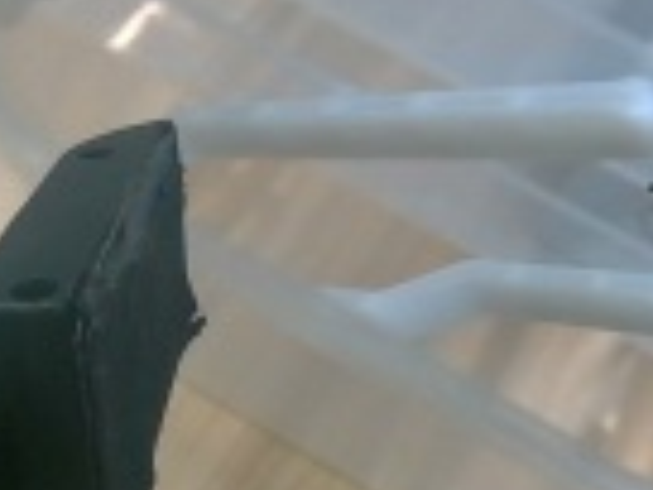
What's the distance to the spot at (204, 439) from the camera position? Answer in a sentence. The spot at (204, 439) is at a depth of 27.9 cm.
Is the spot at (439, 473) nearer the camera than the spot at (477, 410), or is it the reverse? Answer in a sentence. For the spot at (439, 473) versus the spot at (477, 410), closer to the camera is the spot at (477, 410).
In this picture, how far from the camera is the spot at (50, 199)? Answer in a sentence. Seen from the camera, the spot at (50, 199) lies at a depth of 9.6 cm.
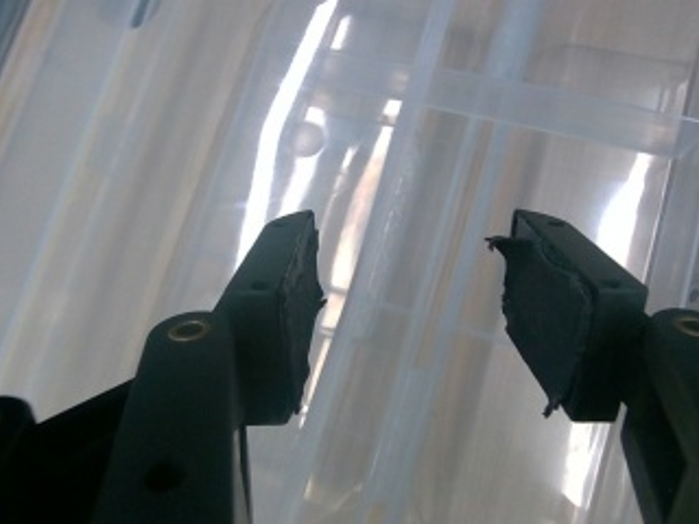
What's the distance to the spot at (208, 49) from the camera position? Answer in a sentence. The spot at (208, 49) is at a depth of 34.0 cm.
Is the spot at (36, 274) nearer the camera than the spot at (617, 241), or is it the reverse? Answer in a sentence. For the spot at (36, 274) versus the spot at (617, 241), closer to the camera is the spot at (617, 241).
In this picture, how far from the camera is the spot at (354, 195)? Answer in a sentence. Seen from the camera, the spot at (354, 195) lies at a depth of 30.2 cm.
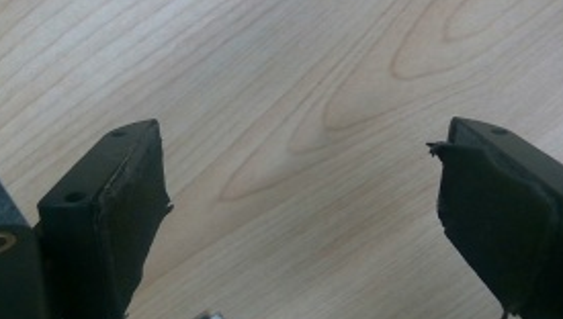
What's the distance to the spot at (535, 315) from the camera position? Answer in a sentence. The spot at (535, 315) is at a depth of 7.8 cm.
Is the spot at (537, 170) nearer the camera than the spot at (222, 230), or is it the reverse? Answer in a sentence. For the spot at (537, 170) versus the spot at (222, 230), closer to the camera is the spot at (537, 170).
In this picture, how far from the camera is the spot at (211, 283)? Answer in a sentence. Seen from the camera, the spot at (211, 283) lies at a depth of 17.0 cm.
